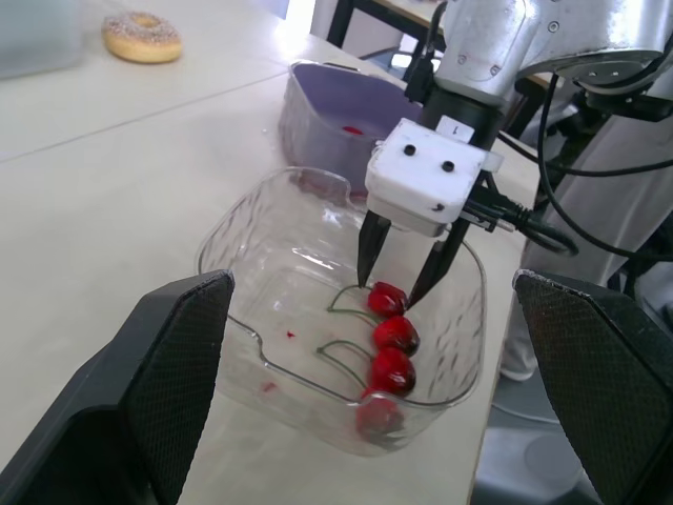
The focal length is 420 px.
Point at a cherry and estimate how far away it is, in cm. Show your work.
Location: (395, 331)
Opposite edges: (374, 329), (418, 338)
Size in pixels = √((418 − 374)² + (338 − 329)²) = 45 px
Real size ≈ 2.9 cm
Depth = focal length × real size / size in pixels = 420 × 2.9 / 45 = 27.1 cm
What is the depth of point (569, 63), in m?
0.229
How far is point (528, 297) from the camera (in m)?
0.097
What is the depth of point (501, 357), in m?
0.317
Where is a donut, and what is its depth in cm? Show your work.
Location: (141, 37)
Opposite edges: (103, 37), (179, 37)
Size in pixels = 179 − 103 = 76 px
Real size ≈ 8.3 cm
Depth = focal length × real size / size in pixels = 420 × 8.3 / 76 = 45.9 cm
